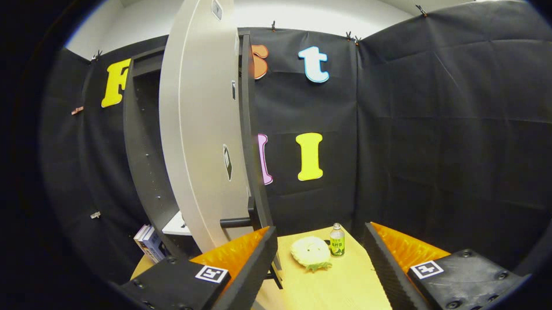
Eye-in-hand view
How far off is the surface at x=353, y=186 from whoever took this picture?

Roughly 1160 mm.

How far does the surface at x=374, y=106 lie from the point of view of this shot?

Roughly 947 mm.

What's farther from the viewpoint: the surface at x=347, y=33 or the surface at x=303, y=274?

The surface at x=347, y=33.

Camera-to-surface at x=396, y=218 range?

Roughly 888 mm.

The surface at x=388, y=32 is how far from the camera?

Roughly 658 mm.

What's the depth of the surface at x=296, y=174 in this frame?

Roughly 1082 mm.

